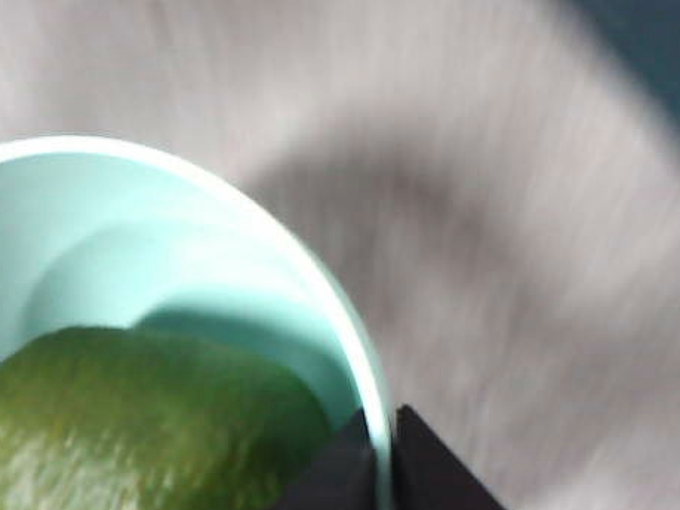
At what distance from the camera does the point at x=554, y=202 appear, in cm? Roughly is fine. Around 18 cm.
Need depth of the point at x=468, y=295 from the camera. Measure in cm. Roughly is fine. Around 18 cm.
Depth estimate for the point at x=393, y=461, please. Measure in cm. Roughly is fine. Close to 11 cm.
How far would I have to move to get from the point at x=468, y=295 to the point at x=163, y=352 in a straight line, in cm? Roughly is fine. About 8 cm, straight-line.
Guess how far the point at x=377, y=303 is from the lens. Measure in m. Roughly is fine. Looks like 0.19 m.
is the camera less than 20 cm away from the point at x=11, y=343 yes
